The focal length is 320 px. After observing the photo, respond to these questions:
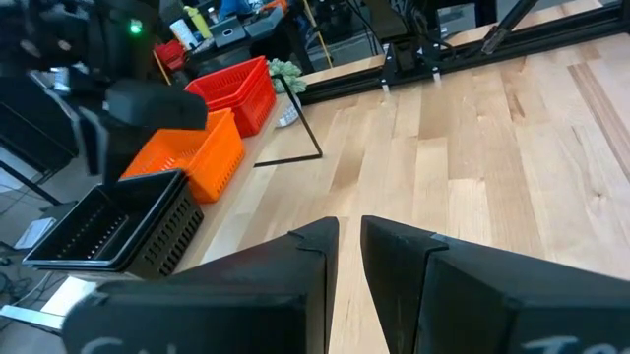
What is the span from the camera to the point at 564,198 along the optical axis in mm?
399

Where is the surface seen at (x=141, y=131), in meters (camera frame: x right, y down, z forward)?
(-0.164, -0.046, 0.293)

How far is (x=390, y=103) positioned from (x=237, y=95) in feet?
1.346

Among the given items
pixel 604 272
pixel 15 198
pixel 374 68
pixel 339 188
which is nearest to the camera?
pixel 604 272

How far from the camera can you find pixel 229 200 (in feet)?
1.354

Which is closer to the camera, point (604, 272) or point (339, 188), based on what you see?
point (604, 272)

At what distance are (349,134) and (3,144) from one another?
3.226m

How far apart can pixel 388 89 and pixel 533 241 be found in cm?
52.5

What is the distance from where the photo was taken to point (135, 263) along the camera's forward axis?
0.293 meters

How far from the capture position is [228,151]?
0.444m

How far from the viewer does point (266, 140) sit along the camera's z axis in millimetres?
510

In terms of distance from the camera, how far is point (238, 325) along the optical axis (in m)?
0.038

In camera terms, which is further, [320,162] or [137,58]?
[320,162]

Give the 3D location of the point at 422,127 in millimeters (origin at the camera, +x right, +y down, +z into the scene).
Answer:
(206, -106, 628)

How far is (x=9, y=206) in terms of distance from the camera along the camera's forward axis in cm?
272.5

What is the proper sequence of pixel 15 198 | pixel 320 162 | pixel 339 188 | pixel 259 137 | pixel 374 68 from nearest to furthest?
pixel 259 137 < pixel 339 188 < pixel 320 162 < pixel 374 68 < pixel 15 198

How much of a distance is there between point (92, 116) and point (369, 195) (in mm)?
402

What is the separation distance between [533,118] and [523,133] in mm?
43

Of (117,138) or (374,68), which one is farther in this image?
(374,68)

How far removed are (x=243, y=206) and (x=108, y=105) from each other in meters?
0.432

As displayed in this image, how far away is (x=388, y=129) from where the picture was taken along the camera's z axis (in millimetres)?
673

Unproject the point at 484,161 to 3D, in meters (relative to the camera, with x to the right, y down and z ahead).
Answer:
(0.261, -0.030, 0.497)

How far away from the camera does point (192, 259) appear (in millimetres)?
350
